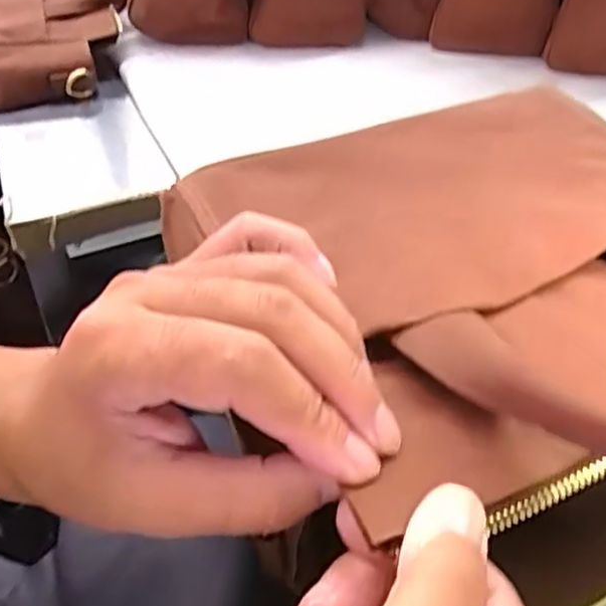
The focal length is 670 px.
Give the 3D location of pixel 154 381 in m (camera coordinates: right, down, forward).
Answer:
(-0.040, 0.021, 0.186)

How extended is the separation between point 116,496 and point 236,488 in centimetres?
3.7

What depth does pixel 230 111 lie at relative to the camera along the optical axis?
687mm

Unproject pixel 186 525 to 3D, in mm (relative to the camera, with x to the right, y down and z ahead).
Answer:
(-34, 65, 208)

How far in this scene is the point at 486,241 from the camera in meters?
0.289

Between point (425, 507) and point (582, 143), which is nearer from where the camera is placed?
point (425, 507)

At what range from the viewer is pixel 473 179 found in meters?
0.333

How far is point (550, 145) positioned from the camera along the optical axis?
0.338 m

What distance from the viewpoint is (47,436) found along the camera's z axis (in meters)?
0.217

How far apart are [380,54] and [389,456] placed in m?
0.554

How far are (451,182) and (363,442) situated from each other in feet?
0.591

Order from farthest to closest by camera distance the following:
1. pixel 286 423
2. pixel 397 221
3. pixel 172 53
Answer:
1. pixel 172 53
2. pixel 397 221
3. pixel 286 423

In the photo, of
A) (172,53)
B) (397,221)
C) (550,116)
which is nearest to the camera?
(397,221)

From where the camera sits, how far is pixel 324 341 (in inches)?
7.81

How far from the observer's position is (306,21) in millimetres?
639

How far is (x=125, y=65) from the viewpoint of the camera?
64.4 centimetres

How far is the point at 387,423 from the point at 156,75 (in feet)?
1.834

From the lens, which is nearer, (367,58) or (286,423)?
(286,423)

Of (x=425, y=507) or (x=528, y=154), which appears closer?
(x=425, y=507)

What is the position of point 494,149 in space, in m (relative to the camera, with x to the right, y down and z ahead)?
(0.102, -0.082, 0.345)

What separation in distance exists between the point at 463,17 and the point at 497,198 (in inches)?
16.10

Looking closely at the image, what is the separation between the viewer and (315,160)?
13.33 inches

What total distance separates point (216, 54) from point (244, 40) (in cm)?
3.6
